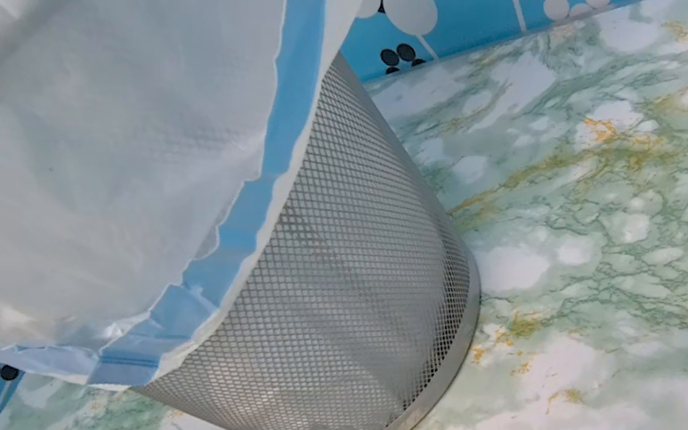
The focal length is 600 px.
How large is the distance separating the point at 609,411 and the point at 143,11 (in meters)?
0.267

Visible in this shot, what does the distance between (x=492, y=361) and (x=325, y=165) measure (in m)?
0.162

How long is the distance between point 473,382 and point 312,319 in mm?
121

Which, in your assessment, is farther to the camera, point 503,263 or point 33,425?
point 33,425

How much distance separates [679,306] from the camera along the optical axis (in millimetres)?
304

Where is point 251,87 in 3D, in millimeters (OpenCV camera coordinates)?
(-29, -41, 238)

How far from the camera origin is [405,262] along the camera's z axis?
33.8 centimetres

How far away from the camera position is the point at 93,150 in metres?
0.223

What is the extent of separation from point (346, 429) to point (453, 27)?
1.371 ft

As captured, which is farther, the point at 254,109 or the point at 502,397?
the point at 502,397

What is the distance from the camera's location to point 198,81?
232 millimetres

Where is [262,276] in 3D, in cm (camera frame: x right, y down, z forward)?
(-3.2, 2.7, 28.2)

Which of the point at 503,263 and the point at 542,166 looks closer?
the point at 503,263

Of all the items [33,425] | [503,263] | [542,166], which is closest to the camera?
[503,263]

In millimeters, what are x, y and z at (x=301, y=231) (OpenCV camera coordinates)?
(-16, 8, 288)

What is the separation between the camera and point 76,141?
221 millimetres

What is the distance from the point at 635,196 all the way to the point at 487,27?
29.4 centimetres

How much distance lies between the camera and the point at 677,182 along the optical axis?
357mm

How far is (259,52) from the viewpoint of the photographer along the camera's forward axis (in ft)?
0.774

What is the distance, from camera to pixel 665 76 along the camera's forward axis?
1.379 feet

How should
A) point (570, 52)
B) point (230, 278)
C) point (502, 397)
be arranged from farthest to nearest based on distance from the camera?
point (570, 52) → point (502, 397) → point (230, 278)

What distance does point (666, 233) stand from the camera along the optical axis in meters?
0.339

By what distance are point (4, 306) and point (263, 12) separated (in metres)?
0.129
